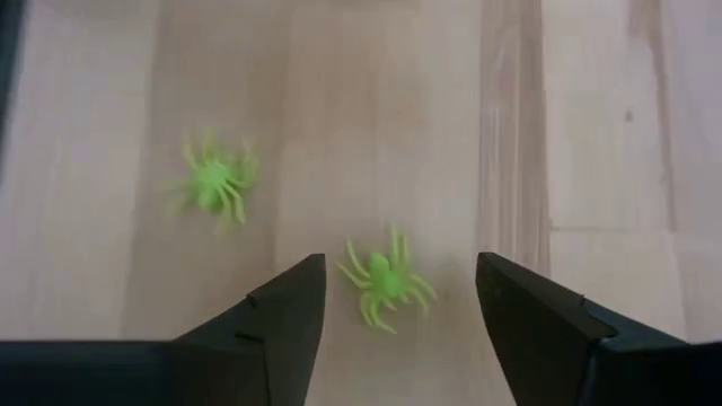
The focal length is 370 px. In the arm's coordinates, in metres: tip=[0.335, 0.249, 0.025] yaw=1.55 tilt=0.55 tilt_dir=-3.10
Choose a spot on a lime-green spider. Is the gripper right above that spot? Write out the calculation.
Lime-green spider: at (387, 282)
Spot straight below the gripper: (393, 269)
Offset right in the picture: about -0.003 m
Offset up in the picture: about -0.005 m
Picture right, in the arm's axes = (cos(yaw), sin(yaw)) = (cos(1.55), sin(1.55)) = (0.021, 1.000)
Picture up, in the arm's axes = (-sin(yaw), cos(yaw)) = (-1.000, 0.021)
Move = offset right * picture right + offset up * picture up = -0.003 * (0.021, 1.000) + (-0.005) * (-1.000, 0.021) = (0.005, -0.003) m
New position = tip + move = (0.335, 0.249) + (0.005, -0.003) = (0.340, 0.246) m
Length of the move = sqrt(0.005^2 + (-0.003)^2) = 0.006 m
Lined up (within 0.02 m)? 0.006 < 0.02, so yes
